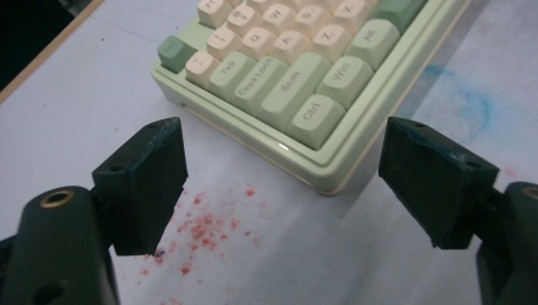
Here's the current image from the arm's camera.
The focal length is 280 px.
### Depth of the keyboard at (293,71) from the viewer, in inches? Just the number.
5.2

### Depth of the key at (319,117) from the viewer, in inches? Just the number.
4.6

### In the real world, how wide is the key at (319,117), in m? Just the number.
0.016

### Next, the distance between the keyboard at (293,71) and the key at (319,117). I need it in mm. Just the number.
30

